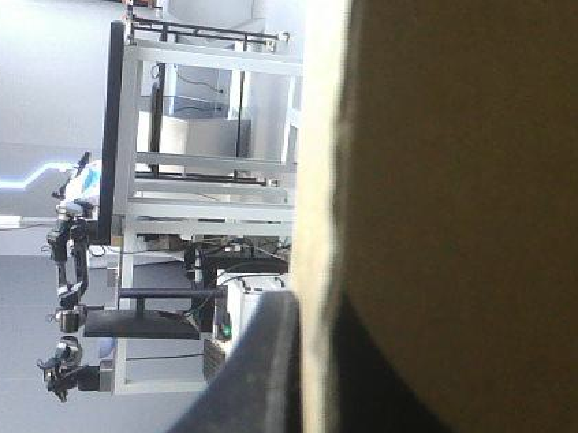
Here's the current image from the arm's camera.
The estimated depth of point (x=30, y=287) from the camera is 482 cm.
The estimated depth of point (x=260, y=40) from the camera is 572 cm.
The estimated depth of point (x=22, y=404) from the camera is 379 cm.
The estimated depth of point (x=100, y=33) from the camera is 525 cm.
